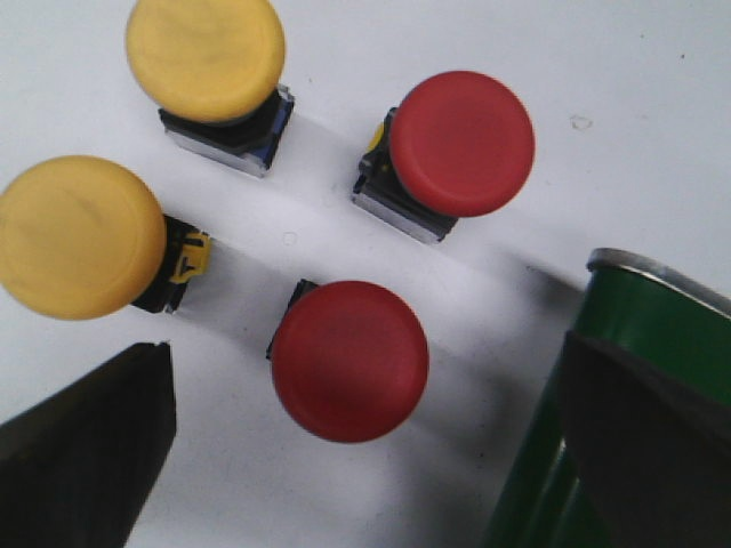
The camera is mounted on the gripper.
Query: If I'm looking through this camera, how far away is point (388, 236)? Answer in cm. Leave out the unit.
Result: 22
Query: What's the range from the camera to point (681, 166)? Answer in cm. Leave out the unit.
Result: 24
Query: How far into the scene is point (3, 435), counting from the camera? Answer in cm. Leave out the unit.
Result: 7
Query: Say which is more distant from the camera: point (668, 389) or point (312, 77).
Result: point (312, 77)
